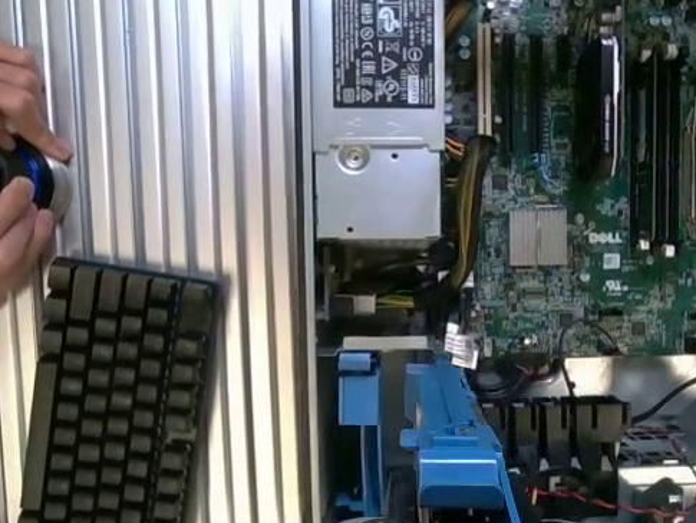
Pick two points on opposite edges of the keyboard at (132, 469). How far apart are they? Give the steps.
Actual span ≈ 12.0 cm
Endpoints: (27, 455), (190, 477)
Span in the image = √((190 - 27)² + (477 - 455)²) = 164 px
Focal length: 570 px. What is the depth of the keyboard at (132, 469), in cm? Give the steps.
Distance = focal length · actual span / span in the image = 570 · 12.0 / 164 = 41.7 cm
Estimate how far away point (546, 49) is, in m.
0.43
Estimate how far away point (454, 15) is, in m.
0.36
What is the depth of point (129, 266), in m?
0.45
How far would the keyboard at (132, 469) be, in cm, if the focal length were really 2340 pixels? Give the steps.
Distance = focal length · actual span / span in the image = 2340 · 12.0 / 164 = 171.2 cm
